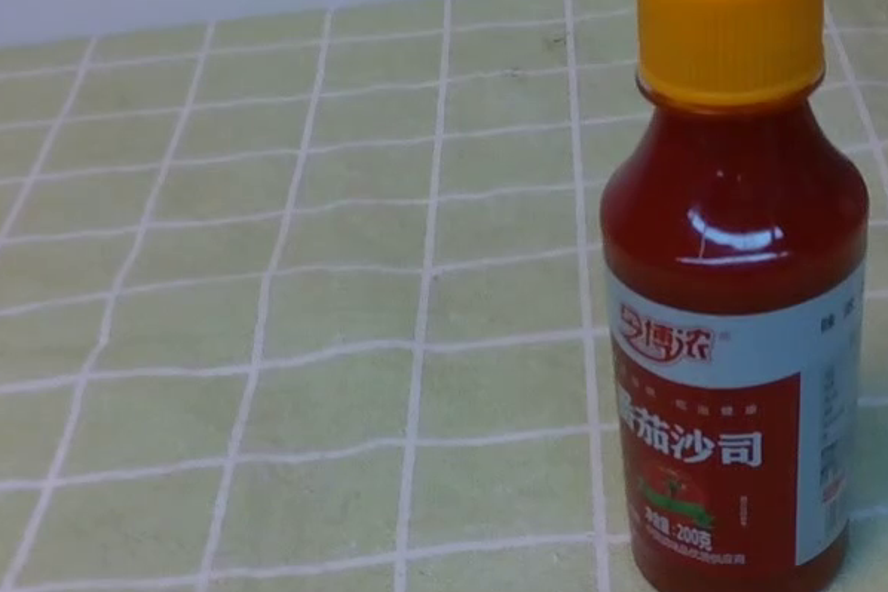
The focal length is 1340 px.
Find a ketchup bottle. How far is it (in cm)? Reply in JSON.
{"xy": [735, 205], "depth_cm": 23.2}
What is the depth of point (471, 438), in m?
0.346
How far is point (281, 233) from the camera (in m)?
0.429
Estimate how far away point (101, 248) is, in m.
0.432
